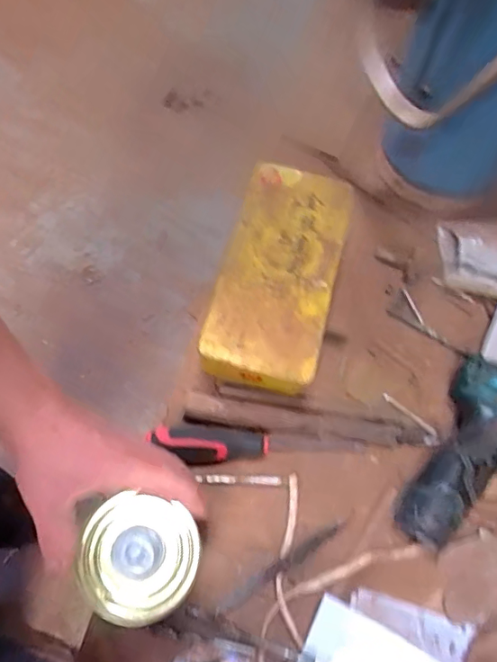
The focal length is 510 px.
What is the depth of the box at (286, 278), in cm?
53.5
